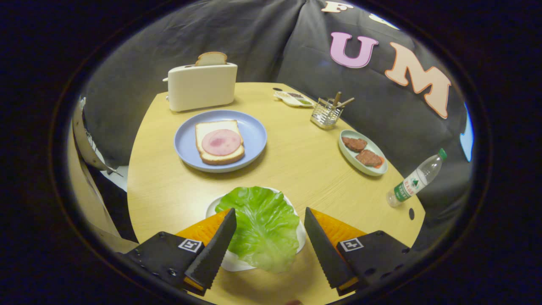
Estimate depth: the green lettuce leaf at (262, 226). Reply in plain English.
Around 0.153 meters.
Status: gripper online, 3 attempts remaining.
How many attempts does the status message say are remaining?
The status message says 3 attempts are remaining.
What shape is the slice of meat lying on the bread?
The slice of meat is roughly round.
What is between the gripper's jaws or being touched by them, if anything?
Green lettuce leaf
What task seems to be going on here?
Making a sandwich
